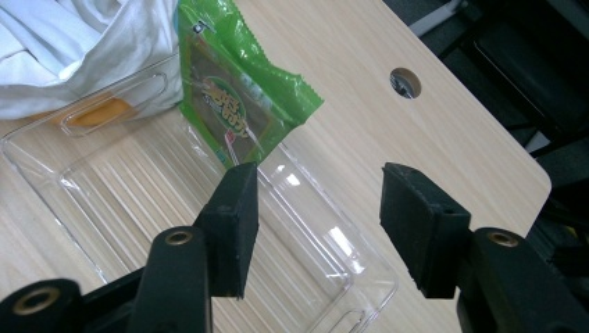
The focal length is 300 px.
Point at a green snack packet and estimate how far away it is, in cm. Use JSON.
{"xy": [247, 101], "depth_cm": 19.9}
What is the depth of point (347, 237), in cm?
31.7
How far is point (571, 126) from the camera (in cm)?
79.5
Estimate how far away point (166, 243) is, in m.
0.07
